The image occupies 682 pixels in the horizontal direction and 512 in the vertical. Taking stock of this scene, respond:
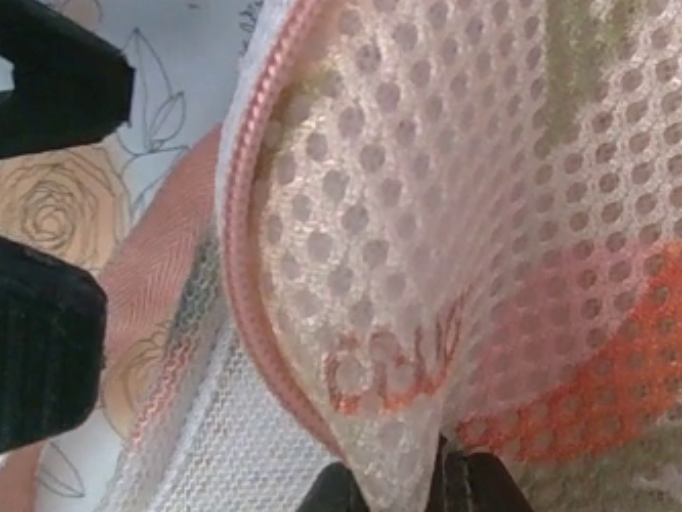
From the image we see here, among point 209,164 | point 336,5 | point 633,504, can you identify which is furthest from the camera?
point 209,164

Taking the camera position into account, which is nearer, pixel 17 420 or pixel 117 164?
pixel 17 420

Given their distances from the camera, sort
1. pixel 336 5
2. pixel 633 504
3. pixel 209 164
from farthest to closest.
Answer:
pixel 209 164, pixel 633 504, pixel 336 5

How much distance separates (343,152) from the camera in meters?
0.089

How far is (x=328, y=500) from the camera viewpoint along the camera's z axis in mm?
82

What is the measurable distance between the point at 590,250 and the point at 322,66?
0.148 ft

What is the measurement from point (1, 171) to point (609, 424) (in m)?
0.139

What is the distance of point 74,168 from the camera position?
0.613ft

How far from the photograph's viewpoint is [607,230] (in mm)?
110

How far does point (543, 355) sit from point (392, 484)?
0.038 meters

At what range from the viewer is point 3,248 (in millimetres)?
80

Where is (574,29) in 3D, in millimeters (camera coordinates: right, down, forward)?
(27, -26, 99)

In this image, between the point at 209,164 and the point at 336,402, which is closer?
the point at 336,402

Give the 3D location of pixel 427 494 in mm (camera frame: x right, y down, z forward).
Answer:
(8, 23, 85)

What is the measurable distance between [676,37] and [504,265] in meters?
0.034

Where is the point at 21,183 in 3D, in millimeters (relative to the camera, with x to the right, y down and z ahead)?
(-68, -16, 191)

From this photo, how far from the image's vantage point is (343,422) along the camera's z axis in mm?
90

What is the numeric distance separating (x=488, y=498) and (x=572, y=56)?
0.051 meters

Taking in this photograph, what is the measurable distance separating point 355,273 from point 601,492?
0.170 ft

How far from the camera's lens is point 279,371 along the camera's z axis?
0.310 feet

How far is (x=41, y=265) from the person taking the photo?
8.3 centimetres

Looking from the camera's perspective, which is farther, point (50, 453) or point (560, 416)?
point (50, 453)

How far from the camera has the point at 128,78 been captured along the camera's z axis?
148 mm
